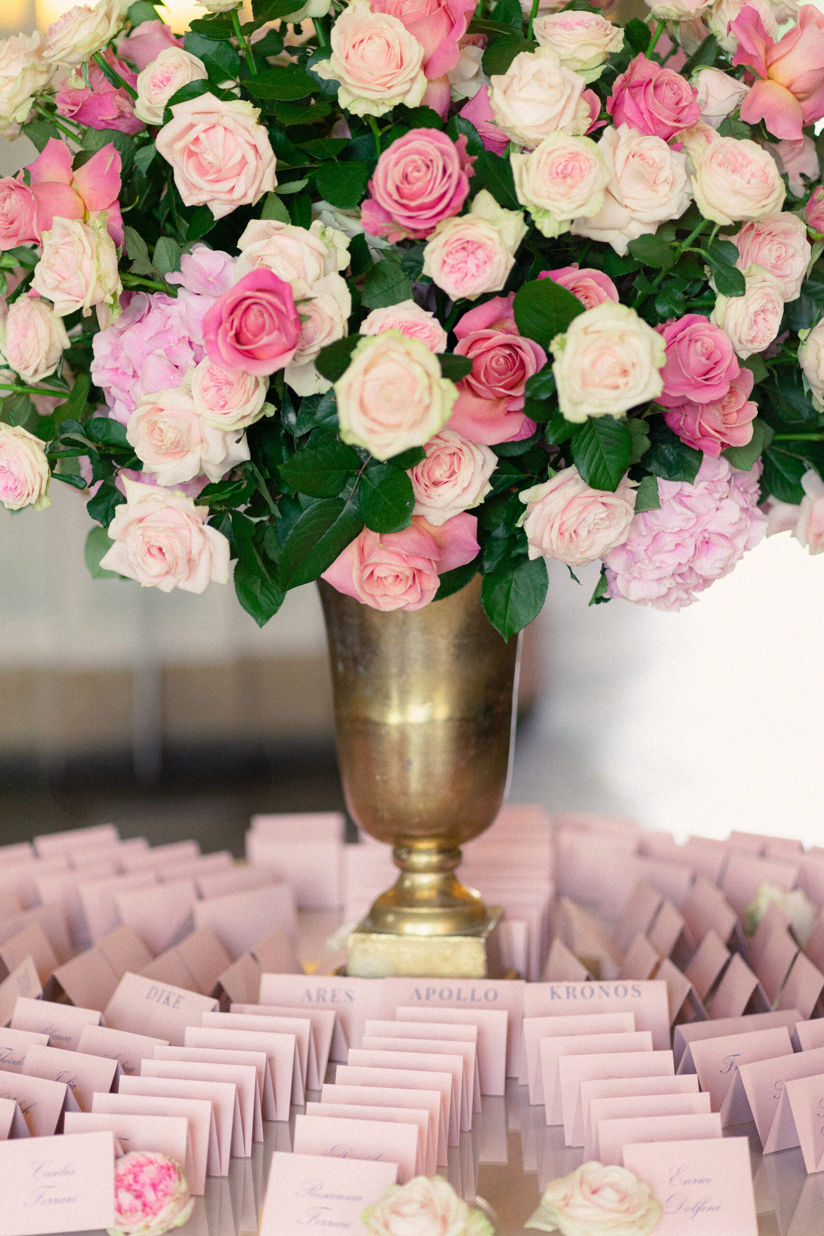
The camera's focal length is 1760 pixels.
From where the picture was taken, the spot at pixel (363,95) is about 1.063 m away.
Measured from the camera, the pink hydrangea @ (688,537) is 1.135 m away.
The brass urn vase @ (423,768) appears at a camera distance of 1.330 m.
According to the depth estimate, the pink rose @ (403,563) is 1.097 m from the camera.
